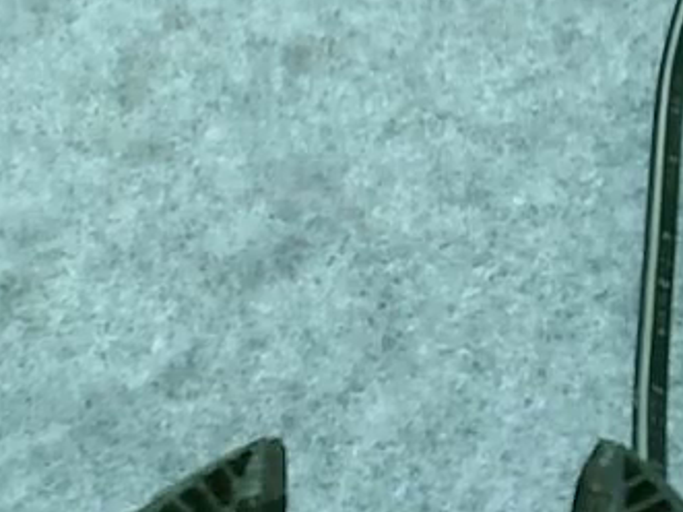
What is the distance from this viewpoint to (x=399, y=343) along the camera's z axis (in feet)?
0.506

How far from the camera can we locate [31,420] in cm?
15.5

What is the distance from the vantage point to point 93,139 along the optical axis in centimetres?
16.9

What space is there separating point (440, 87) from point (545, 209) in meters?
0.029

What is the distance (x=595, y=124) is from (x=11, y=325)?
0.107 meters

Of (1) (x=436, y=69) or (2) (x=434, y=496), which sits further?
(1) (x=436, y=69)

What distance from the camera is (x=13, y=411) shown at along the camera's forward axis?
15.6cm

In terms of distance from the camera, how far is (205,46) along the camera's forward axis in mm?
172

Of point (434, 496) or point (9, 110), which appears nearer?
point (434, 496)

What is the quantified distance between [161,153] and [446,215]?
5.2 centimetres

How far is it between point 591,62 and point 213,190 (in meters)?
0.070

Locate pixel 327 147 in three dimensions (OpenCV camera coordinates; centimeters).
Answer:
(-0.3, -1.9, 16.5)

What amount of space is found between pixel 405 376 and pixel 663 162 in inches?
2.20

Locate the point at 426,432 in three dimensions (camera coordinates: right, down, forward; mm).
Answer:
(14, 29, 150)

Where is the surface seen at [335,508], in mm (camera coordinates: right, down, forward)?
(-1, 41, 148)

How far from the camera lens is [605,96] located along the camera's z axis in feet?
0.537

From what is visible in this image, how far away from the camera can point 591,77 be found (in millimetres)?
165

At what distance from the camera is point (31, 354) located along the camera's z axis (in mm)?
159

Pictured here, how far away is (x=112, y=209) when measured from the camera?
0.165 m

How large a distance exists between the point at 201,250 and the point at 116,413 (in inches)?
1.23
